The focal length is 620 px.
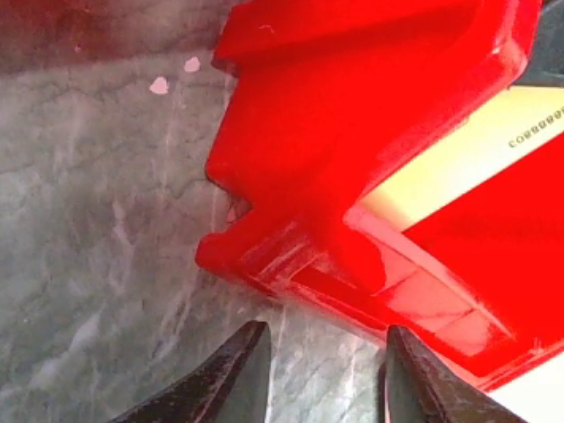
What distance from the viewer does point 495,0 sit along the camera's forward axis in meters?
0.096

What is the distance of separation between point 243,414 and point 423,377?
3.4cm

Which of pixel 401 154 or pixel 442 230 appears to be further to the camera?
pixel 442 230

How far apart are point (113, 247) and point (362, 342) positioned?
9.2cm

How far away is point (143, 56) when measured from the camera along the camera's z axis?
0.461ft

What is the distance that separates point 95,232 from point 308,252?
0.150ft

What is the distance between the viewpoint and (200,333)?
0.496ft

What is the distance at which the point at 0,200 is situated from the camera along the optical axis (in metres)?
0.120

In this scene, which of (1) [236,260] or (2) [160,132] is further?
(2) [160,132]

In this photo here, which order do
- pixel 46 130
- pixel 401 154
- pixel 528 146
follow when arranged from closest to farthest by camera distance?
pixel 401 154 < pixel 46 130 < pixel 528 146

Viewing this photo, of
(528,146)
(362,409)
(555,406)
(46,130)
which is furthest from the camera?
(555,406)

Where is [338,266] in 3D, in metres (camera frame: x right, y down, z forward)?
(0.012, 0.012, 0.127)

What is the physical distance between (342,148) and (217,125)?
54mm

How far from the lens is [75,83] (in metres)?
0.130

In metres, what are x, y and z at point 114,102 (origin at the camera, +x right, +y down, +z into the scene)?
(-0.035, -0.023, 0.136)

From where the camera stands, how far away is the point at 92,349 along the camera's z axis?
0.431ft

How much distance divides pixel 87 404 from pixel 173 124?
64 millimetres

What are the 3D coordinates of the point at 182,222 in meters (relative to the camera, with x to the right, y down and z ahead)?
(-0.023, 0.003, 0.148)

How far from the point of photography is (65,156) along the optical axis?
128 mm

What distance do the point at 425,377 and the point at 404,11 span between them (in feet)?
0.215

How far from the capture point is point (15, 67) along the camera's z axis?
0.399 ft

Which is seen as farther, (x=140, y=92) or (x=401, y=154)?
(x=140, y=92)

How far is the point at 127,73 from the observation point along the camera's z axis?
0.138 m
